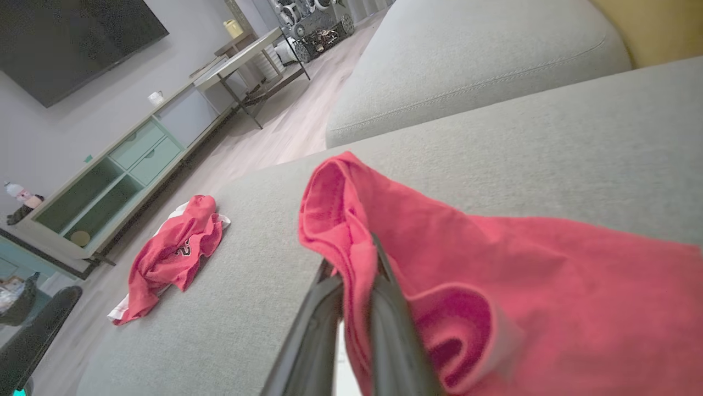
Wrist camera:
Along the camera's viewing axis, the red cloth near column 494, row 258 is 0.5 feet out.
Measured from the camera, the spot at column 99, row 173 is 5.9 feet away.
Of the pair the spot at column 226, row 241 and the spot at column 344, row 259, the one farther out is the spot at column 226, row 241.
